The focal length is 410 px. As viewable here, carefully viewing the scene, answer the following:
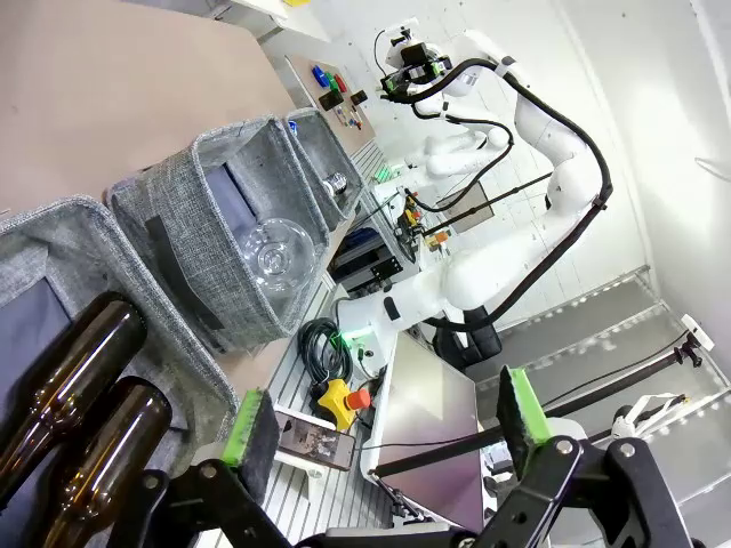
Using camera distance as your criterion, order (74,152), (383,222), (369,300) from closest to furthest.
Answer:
1. (74,152)
2. (369,300)
3. (383,222)

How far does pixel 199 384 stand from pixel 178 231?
138mm

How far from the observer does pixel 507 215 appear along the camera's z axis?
3.150m

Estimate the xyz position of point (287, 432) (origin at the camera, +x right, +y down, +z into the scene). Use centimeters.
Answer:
(-12.7, 24.5, 62.9)

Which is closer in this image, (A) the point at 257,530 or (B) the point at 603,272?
(A) the point at 257,530

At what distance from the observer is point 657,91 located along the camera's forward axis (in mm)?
1899

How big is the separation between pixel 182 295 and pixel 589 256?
11.904 ft

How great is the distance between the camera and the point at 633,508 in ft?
0.234

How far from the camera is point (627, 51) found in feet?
6.446

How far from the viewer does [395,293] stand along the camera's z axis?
0.965 m

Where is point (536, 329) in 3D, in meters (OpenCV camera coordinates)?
(1.555, 0.447, 3.544)

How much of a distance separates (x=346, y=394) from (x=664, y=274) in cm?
337.7

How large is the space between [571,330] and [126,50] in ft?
11.962

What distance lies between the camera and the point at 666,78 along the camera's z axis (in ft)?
5.657

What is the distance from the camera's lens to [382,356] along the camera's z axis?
3.385ft

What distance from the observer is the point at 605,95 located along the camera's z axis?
8.523 feet

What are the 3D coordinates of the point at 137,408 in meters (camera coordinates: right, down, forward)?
(-0.159, 0.089, 0.248)

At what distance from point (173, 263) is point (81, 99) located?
9.15 inches

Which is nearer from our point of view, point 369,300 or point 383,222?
point 369,300

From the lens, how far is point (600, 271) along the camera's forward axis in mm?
3341

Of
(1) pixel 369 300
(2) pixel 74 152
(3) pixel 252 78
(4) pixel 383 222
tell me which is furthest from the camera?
(4) pixel 383 222

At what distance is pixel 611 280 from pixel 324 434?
358.8cm

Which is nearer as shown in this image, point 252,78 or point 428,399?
point 252,78
